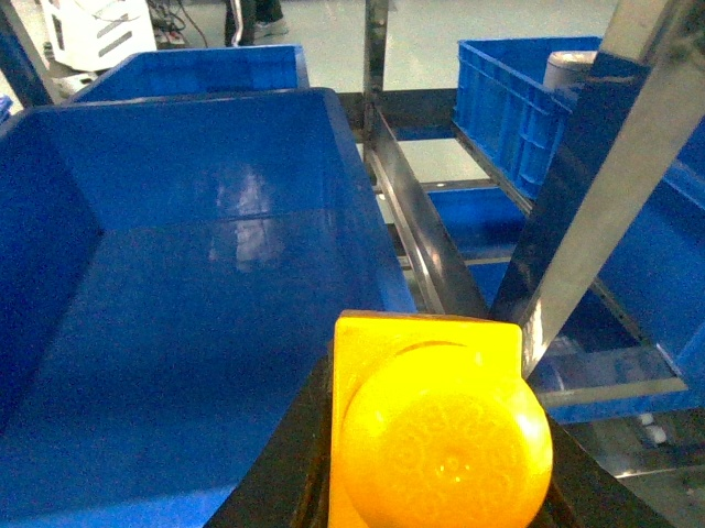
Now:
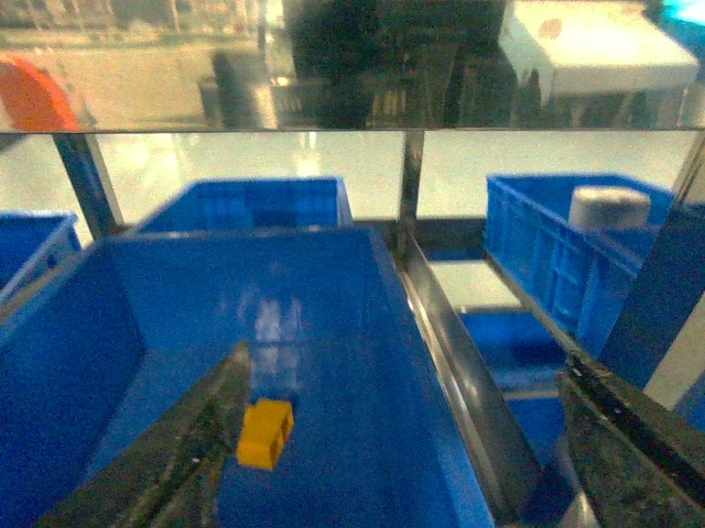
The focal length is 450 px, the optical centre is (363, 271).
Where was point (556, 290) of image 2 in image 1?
[523, 158]
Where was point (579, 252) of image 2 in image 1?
[547, 114]
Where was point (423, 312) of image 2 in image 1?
[390, 190]
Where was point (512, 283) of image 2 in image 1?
[481, 156]
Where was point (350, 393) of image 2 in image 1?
[313, 262]
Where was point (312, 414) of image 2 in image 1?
[275, 282]
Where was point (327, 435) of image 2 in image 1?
[291, 300]
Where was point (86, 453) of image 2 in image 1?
[51, 326]
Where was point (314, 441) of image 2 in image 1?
[278, 306]
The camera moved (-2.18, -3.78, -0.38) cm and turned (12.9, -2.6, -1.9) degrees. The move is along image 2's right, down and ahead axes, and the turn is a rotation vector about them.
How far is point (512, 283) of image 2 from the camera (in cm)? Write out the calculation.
In image 1: (481, 156)
Lens distortion: small
Without the rotation = (481, 156) rotated by (-12.9, 2.6, 1.9) degrees = (501, 263)
Parallax in y = 263 - 283 = -20 px
Pixels from centre = 263 - 271 = -8 px
Depth = (focal length · move down - pixels from centre · move ahead) / parallax = (450 · (-3.78) - (-8) · (-0.38)) / (-20) = (-1701 - 3.04) / (-20) = -1704.04 / (-20) = 85.2 cm
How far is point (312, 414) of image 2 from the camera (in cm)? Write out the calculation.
In image 1: (275, 282)
Lens distortion: small
Without the rotation = (275, 282) rotated by (-12.9, 2.6, 1.9) degrees = (292, 382)
Parallax in y = 382 - 414 = -32 px
Pixels from centre = 382 - 271 = 111 px
Depth = (focal length · move down - pixels from centre · move ahead) / parallax = (450 · (-3.78) - 111 · (-0.38)) / (-32) = (-1701 - (-42.18)) / (-32) = -1658.82 / (-32) = 51.8 cm
